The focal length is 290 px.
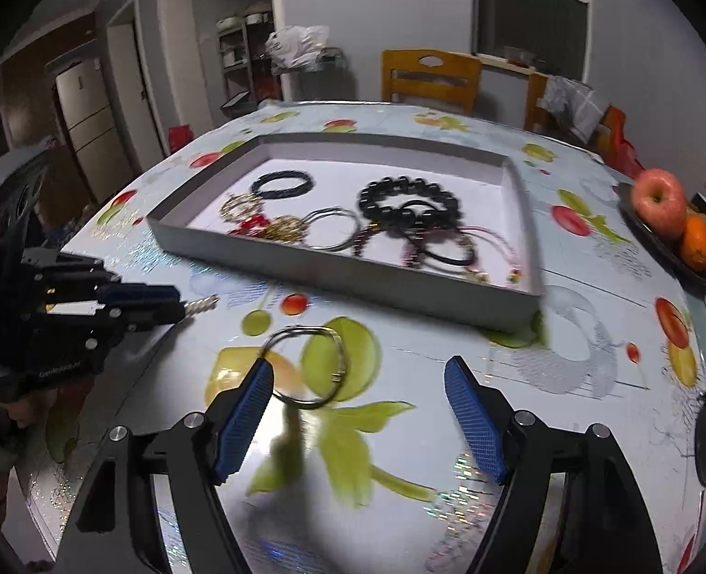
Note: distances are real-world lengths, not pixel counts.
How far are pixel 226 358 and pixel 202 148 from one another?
44.0cm

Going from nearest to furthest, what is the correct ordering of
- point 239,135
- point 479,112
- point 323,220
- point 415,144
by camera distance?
1. point 323,220
2. point 415,144
3. point 239,135
4. point 479,112

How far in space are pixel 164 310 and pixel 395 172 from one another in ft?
0.804

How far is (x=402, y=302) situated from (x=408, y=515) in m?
0.110

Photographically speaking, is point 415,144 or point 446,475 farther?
point 415,144

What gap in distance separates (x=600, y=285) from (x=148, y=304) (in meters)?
0.327

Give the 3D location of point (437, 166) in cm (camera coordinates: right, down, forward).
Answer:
(8.7, -12.6, 27.0)

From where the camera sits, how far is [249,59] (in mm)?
1676

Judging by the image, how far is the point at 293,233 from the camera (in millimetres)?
215

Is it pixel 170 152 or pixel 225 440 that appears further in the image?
pixel 170 152

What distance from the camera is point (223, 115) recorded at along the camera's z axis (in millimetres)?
2070

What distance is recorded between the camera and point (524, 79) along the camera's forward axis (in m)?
0.780

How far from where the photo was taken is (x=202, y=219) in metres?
0.242

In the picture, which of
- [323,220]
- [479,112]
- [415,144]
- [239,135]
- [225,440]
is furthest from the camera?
[479,112]

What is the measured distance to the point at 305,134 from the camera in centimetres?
29.5

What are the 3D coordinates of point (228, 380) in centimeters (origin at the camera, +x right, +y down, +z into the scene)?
(-6.7, 5.0, 13.7)

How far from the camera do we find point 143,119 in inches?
83.29

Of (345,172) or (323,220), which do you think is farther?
(345,172)

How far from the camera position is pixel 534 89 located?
706mm

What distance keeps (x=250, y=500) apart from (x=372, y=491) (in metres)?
0.055

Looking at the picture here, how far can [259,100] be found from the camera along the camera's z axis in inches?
78.26

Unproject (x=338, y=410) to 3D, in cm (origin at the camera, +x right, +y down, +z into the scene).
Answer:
(-0.7, 5.8, 12.6)

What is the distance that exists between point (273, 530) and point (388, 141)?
32.5 cm
